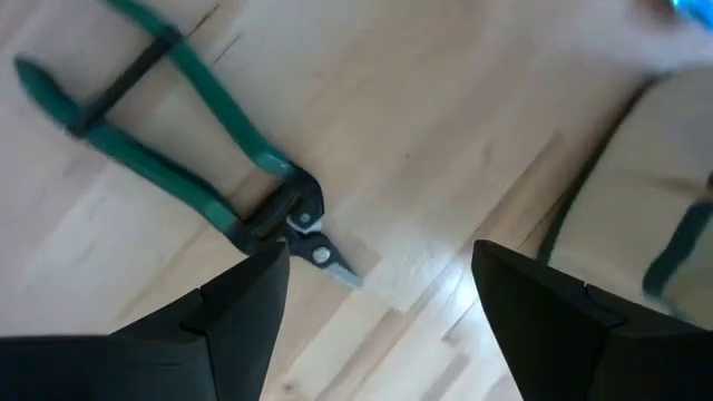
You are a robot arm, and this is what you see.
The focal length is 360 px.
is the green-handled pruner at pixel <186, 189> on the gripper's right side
No
